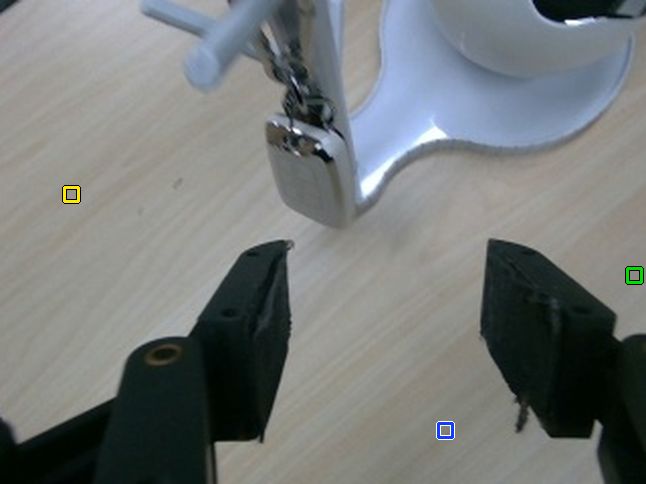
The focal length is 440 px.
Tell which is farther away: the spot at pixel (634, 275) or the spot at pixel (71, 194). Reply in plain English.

The spot at pixel (71, 194) is further away.

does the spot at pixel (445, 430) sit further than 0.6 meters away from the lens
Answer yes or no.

No.

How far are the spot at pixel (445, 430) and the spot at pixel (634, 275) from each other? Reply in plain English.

It comes to 0.157 meters.

